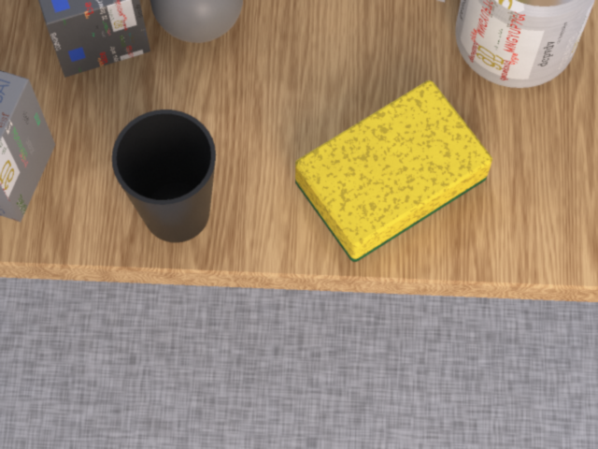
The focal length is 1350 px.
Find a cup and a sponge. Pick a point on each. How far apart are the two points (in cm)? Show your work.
Cup: at (166, 172), depth ≈ 92.6 cm
Sponge: at (391, 170), depth ≈ 91.1 cm
Gap across the image ≈ 15.4 cm
Depth gap = 92.6 − 91.1 = 1.5 cm
Total distance = √(gap across the image² + depth gap²) = √(15.4² + 1.5²) = 15.5 cm
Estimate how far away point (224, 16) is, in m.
0.942
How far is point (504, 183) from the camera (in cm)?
94.4
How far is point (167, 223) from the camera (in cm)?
87.9
